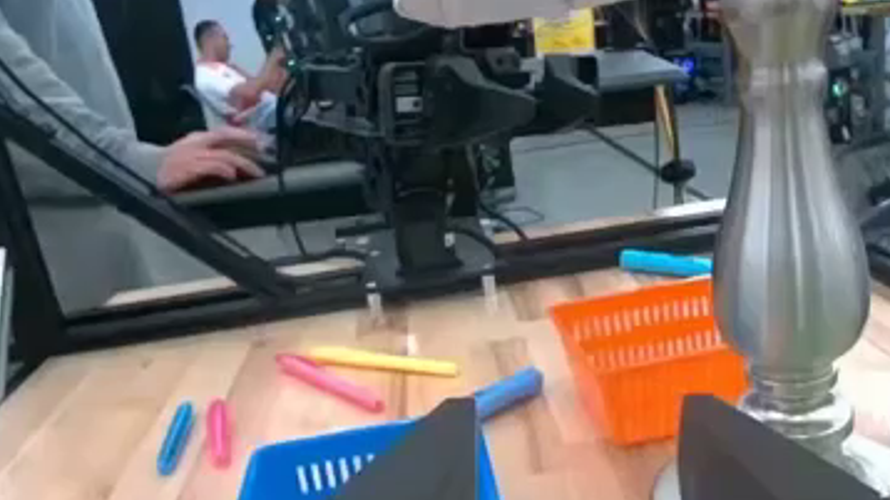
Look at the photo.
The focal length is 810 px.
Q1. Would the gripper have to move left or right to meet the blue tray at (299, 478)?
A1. left

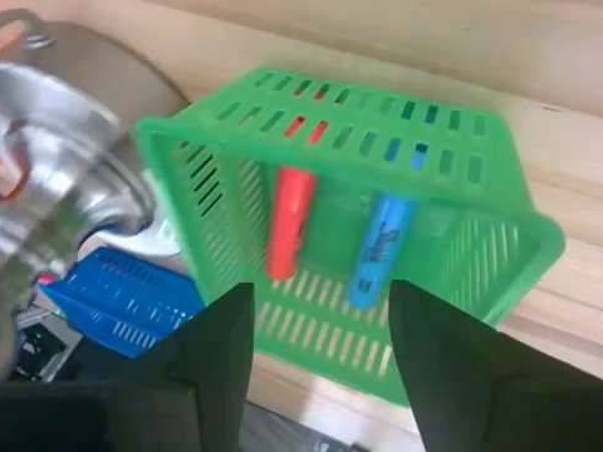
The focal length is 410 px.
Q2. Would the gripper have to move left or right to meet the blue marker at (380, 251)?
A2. right

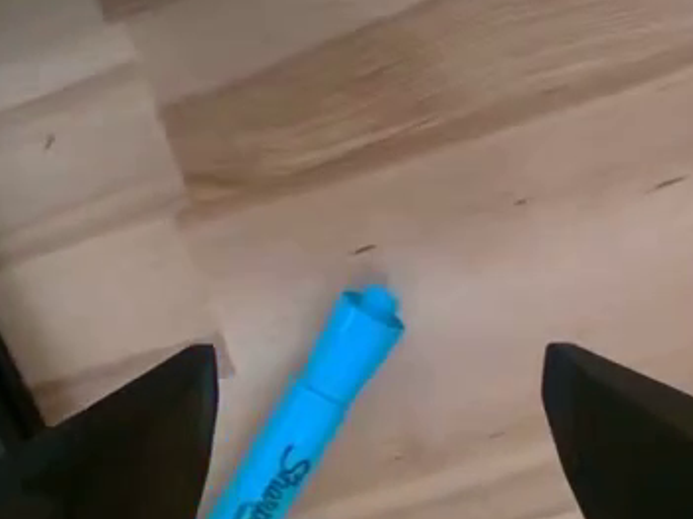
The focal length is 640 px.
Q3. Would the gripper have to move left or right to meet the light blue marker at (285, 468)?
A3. left

